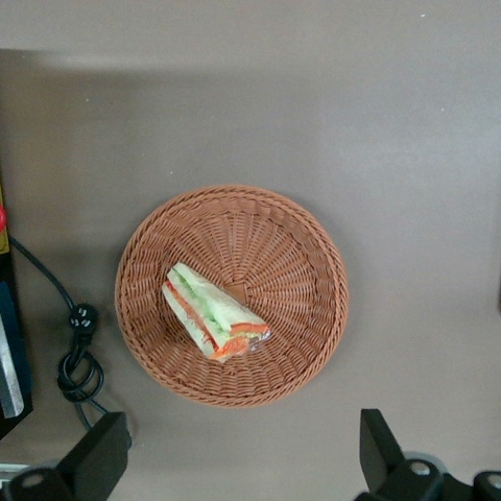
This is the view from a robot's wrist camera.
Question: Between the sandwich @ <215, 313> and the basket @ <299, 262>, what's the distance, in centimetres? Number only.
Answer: 14.1

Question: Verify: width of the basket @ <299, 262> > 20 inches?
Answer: Nope.

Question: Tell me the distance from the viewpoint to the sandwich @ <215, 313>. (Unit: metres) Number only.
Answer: 0.470

